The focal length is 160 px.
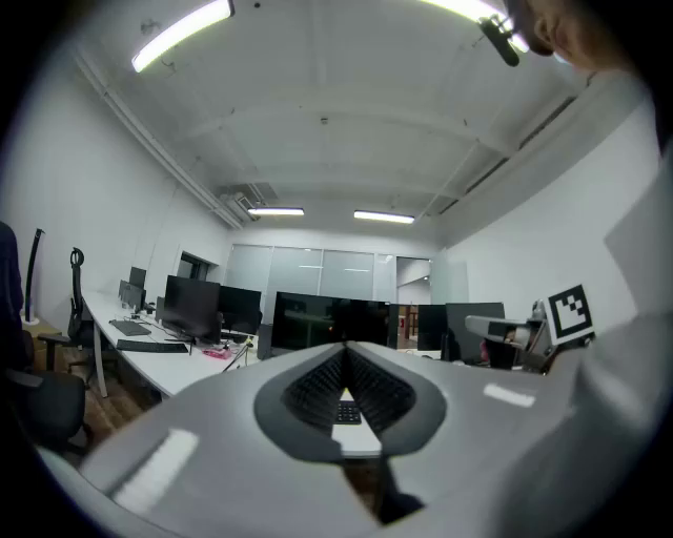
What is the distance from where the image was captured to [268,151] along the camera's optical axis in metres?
2.266

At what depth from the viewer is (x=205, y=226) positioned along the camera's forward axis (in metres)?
2.788

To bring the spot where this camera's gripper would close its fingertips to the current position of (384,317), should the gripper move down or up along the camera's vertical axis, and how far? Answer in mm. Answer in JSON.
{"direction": "down", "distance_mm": 209}

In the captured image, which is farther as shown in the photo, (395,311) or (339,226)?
(339,226)

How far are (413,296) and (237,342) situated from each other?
3392 millimetres

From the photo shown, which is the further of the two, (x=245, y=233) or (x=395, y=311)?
(x=245, y=233)

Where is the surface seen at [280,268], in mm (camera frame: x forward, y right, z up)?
(3375, -1302, -31)

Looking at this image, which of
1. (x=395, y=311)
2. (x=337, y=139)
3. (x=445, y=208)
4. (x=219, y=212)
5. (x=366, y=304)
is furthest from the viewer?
(x=445, y=208)

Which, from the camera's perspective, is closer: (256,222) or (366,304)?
(366,304)

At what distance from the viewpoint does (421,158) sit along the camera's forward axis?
2204mm

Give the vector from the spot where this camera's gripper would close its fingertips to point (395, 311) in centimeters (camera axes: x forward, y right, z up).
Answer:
(104.0, 42.8, -28.9)

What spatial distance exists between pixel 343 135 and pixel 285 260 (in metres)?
2.661

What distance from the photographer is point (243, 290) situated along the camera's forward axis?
1232 millimetres

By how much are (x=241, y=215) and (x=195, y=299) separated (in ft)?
11.107

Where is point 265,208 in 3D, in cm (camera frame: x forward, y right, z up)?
(280.3, -142.5, 113.8)

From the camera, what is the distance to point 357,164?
8.373ft

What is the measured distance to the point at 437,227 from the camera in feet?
11.939

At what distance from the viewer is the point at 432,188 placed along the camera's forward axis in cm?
264.7

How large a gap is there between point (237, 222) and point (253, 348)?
132.56 inches

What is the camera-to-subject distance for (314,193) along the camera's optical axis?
11.508 ft

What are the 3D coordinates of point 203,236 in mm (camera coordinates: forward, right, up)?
(2761, -2917, 650)

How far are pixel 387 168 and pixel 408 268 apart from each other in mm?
2158

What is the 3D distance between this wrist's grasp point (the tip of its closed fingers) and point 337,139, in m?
2.841

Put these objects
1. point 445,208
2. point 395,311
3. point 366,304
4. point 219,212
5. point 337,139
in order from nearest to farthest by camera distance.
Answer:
1. point 366,304
2. point 395,311
3. point 337,139
4. point 219,212
5. point 445,208

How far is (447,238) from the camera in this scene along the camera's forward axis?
3284 millimetres

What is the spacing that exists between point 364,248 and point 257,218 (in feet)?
9.041

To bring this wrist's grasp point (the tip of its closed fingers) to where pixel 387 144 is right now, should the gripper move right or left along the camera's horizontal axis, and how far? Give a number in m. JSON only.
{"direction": "right", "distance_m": 0.757}
